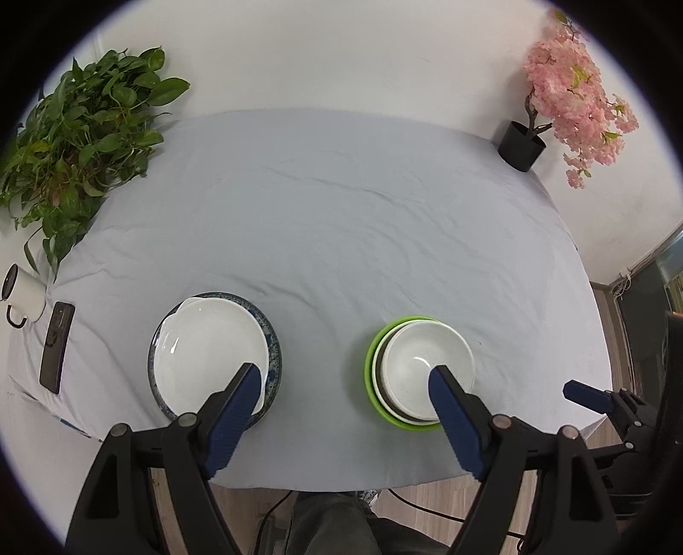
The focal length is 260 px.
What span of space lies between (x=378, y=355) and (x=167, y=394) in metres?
0.237

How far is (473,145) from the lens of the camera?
53.5cm

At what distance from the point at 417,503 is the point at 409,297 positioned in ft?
2.970

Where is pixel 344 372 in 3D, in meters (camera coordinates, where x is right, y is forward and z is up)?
(0.003, 0.282, -0.087)

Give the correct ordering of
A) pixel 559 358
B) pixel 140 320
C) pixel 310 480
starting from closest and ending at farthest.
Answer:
pixel 310 480, pixel 140 320, pixel 559 358

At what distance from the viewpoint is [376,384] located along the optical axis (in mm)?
245

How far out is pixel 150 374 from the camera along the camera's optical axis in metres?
0.235

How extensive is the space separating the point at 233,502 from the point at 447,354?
3.140ft

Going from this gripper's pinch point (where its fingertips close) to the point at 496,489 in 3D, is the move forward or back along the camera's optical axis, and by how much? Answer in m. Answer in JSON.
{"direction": "back", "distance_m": 0.087}

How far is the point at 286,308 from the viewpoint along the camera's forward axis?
1.007ft

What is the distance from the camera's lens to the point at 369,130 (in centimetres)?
49.6

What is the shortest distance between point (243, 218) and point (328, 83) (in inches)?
16.48

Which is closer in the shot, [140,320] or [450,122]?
[140,320]

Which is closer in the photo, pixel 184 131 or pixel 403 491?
pixel 184 131

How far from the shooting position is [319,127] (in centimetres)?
48.7

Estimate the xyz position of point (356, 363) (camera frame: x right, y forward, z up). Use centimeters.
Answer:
(1.6, 28.7, -7.9)

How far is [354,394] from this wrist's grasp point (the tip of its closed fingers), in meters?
0.161

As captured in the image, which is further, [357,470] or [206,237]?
[206,237]

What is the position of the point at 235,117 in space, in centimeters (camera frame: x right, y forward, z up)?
(-26.2, 49.7, 43.5)

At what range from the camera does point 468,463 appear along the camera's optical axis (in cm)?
6.5

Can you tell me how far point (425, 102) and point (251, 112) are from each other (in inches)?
17.23

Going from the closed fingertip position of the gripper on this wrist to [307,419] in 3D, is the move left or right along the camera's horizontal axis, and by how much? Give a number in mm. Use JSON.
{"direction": "left", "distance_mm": 36}

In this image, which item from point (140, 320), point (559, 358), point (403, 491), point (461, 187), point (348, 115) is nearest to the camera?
point (140, 320)

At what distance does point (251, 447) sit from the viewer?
0.233 metres

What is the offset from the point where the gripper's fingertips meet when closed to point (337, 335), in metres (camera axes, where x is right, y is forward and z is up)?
(-0.005, 0.169, -0.013)

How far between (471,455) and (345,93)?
2.266 feet

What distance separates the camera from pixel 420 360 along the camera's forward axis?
0.928ft
